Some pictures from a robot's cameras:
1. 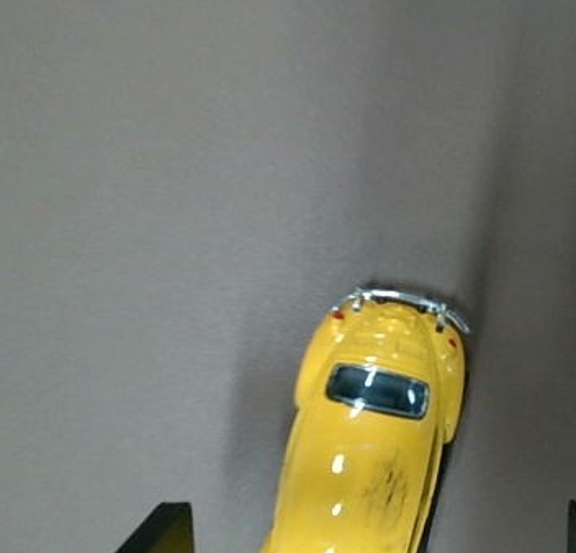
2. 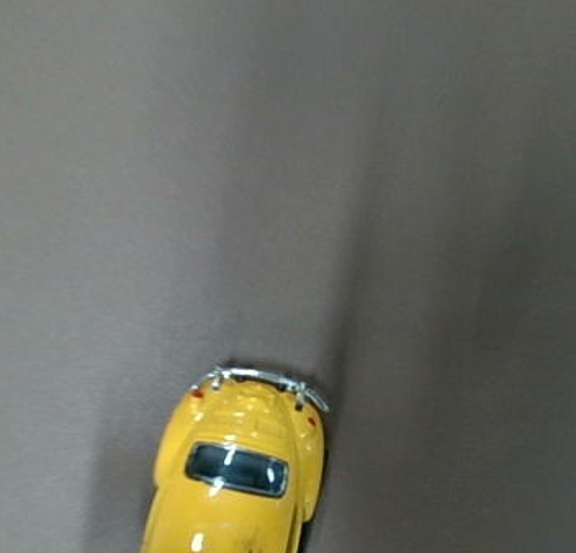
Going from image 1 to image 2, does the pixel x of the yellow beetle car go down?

Yes

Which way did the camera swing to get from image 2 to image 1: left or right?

Left

